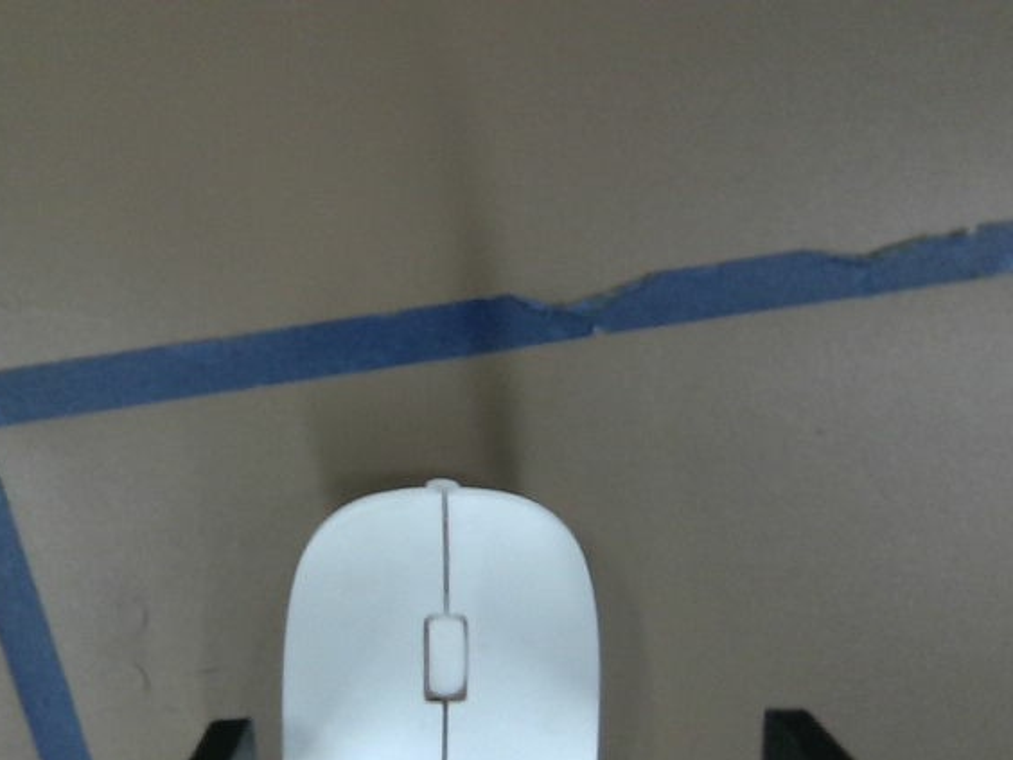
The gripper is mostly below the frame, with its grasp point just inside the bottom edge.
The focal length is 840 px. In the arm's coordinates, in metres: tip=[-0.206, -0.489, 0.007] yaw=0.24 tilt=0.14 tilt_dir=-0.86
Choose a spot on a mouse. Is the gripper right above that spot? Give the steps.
Mouse: pixel (444, 681)
Going straight down, the gripper lands at: (503, 732)
Offset right in the image ≈ -0.011 m
Offset up in the image ≈ 0.016 m
Image right, in the arm's axes = (cos(yaw), sin(yaw)) = (cos(0.24), sin(0.24)) = (0.971, 0.238)
Image up, in the arm's axes = (-sin(yaw), cos(yaw)) = (-0.238, 0.971)
Move = offset right * image right + offset up * image up = -0.011 * (0.971, 0.238) + 0.016 * (-0.238, 0.971) = (-0.014, 0.013) m
Goal = tip + move = (-0.206, -0.489) + (-0.014, 0.013) = (-0.220, -0.476) m
Length of the move = sqrt((-0.014)^2 + 0.013^2) = 0.019 m
Lined up (within 0.02 m)? 0.019 < 0.02, so yes
